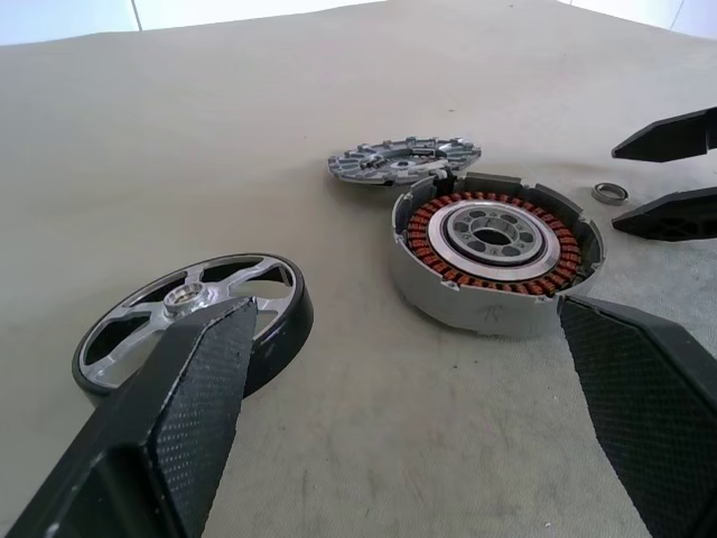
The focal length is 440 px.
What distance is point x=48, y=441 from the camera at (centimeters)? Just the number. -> 14.3
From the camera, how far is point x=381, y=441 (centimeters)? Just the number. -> 14.6
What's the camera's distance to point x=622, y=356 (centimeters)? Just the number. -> 7.8
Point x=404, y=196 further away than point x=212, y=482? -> Yes.
